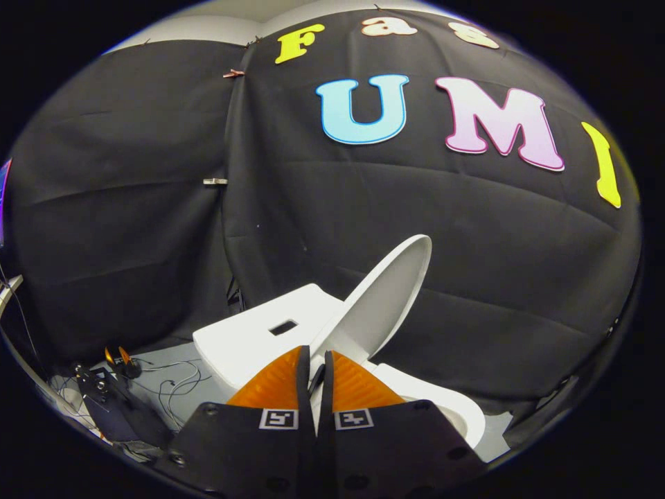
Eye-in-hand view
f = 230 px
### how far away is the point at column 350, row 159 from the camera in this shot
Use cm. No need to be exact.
Around 71 cm.

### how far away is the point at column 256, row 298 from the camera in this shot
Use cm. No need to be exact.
Around 117 cm.

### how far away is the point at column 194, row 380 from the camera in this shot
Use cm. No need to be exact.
Around 80 cm.

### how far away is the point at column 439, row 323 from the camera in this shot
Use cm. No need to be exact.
Around 63 cm.

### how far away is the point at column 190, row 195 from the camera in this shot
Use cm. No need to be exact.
Around 87 cm.

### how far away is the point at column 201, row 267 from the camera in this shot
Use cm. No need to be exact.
Around 102 cm.

